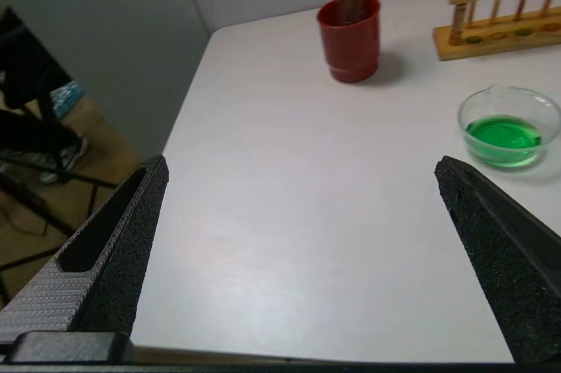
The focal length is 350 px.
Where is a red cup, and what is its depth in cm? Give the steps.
Position in the image: (349, 15)
Edge pixels: (322, 39), (379, 39)
Size in the image = 379 − 322 = 57 px
Real size ≈ 7.3 cm
Depth = focal length × real size ÷ size in the image = 350 × 7.3 ÷ 57 = 44.8 cm
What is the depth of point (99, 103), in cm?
95.8
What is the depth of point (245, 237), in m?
0.38
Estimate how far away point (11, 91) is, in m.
1.51
